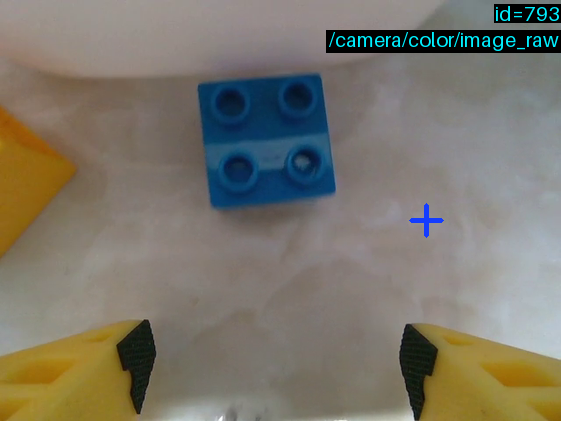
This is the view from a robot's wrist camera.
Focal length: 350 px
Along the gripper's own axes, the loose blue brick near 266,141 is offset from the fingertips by 0.3 cm to the left, 5.1 cm up and 1.4 cm forward.
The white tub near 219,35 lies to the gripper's left.
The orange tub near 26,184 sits 7.5 cm from the gripper's fingertips.
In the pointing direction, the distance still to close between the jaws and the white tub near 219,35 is 4.3 cm.
